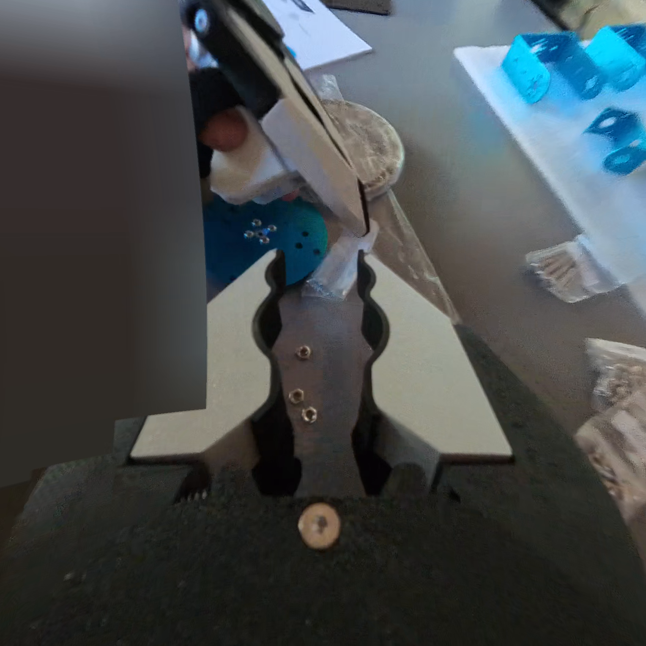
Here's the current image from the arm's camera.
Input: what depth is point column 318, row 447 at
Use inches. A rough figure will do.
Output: ~6 inches
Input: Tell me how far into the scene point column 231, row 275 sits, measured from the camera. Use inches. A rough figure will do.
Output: ~7 inches
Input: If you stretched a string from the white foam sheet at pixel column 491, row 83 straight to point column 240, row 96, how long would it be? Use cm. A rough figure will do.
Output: ~27 centimeters
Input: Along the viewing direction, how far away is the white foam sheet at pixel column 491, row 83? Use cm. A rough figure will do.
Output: ~28 centimeters
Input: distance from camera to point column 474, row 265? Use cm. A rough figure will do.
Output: ~21 centimeters
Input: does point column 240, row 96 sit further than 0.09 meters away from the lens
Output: Yes
